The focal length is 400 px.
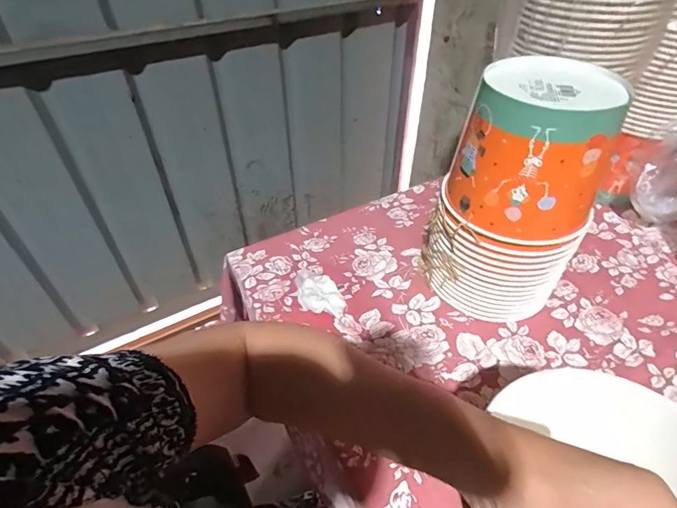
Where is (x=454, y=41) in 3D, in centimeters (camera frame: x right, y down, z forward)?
(34.7, -63.7, 118.7)

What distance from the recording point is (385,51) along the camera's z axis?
129.7 cm

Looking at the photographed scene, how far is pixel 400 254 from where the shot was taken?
583mm

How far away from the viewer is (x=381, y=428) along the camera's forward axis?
26.0 centimetres

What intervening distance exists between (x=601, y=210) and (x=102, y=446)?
0.740 m

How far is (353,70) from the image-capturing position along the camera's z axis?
4.239ft

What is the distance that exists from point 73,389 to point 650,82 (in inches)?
27.63

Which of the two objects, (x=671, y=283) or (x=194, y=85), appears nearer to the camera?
(x=671, y=283)

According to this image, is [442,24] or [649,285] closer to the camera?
[649,285]

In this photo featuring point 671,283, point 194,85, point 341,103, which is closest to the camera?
point 671,283

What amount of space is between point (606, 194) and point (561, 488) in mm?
615

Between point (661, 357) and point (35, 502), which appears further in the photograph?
point (661, 357)

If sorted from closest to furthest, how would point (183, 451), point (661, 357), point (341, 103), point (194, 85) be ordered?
point (183, 451)
point (661, 357)
point (194, 85)
point (341, 103)

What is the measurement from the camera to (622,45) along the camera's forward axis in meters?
0.465

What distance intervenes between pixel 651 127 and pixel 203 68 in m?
1.007

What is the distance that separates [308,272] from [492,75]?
0.327 metres

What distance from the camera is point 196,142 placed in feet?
3.972

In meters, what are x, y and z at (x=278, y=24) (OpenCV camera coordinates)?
(-0.157, -0.602, 1.038)

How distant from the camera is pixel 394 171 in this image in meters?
1.516

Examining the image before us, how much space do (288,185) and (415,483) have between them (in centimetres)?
115.1

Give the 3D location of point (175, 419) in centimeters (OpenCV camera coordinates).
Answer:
(-10.3, 10.4, 25.0)

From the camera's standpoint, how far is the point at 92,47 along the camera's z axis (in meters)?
0.888

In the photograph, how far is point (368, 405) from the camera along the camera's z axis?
265mm
